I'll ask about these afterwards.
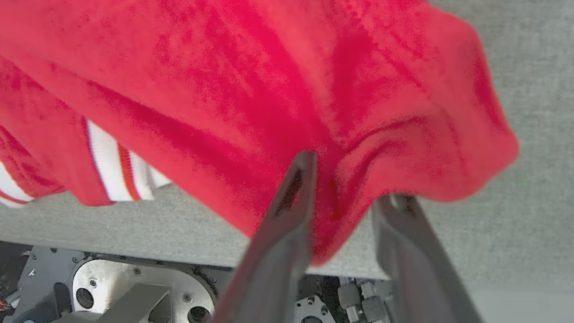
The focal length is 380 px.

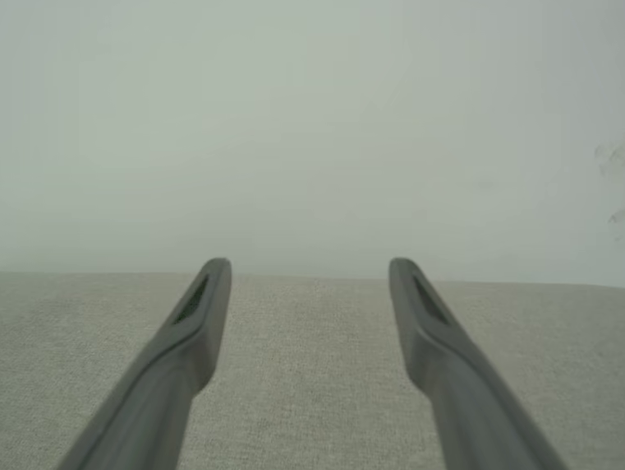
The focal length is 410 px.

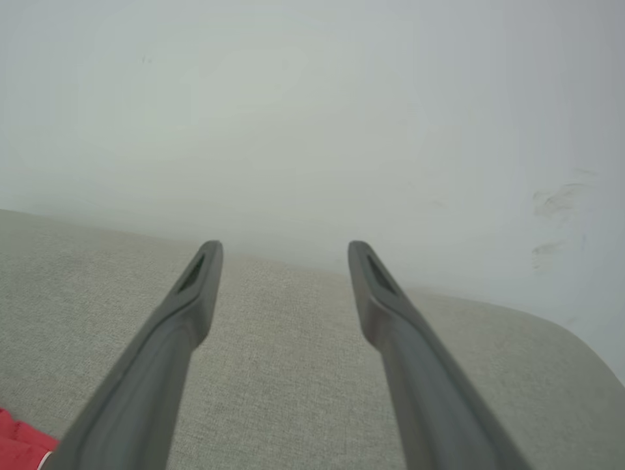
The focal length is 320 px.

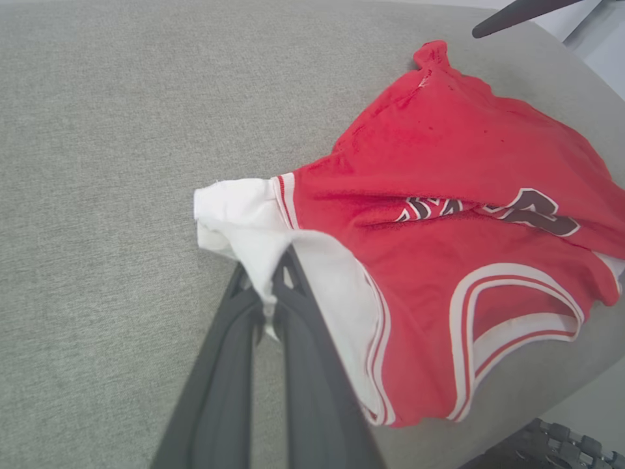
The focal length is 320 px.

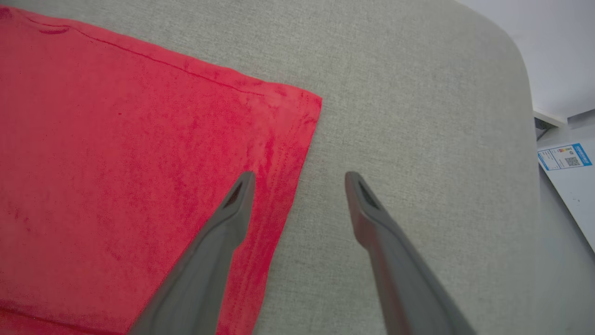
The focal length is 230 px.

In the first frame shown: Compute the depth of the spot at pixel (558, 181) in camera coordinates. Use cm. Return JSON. {"value_cm": 12.6}
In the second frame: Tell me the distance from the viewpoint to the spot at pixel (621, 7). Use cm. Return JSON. {"value_cm": 50.7}
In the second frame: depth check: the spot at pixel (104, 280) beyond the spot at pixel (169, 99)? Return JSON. {"value": false}
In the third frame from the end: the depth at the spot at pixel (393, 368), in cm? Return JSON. {"value_cm": 7.7}
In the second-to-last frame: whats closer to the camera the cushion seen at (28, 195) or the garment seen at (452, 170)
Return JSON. {"value": "cushion"}
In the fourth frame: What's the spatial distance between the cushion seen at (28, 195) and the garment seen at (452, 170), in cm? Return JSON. {"value_cm": 31.1}
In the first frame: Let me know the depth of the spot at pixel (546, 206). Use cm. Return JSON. {"value_cm": 13.1}
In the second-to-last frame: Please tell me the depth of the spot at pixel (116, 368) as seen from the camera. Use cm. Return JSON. {"value_cm": 16.9}
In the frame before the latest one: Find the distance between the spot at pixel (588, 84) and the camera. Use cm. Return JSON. {"value_cm": 47.4}
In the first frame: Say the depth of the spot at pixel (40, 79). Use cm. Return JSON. {"value_cm": 13.8}
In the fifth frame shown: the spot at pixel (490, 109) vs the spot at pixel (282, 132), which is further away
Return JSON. {"value": "spot at pixel (490, 109)"}
